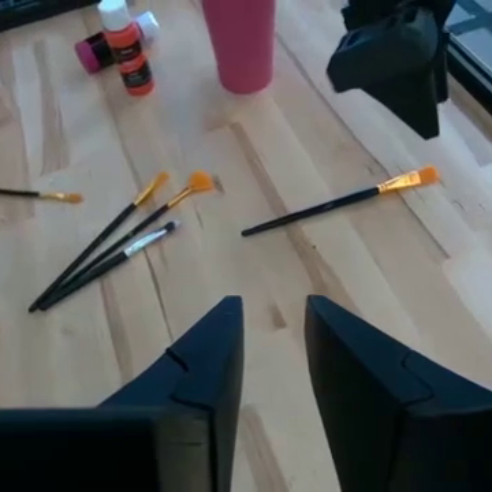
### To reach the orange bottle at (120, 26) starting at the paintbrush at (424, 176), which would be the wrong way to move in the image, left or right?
right

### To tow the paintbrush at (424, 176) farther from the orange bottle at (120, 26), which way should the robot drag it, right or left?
right

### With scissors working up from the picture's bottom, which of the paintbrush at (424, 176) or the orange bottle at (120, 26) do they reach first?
the paintbrush

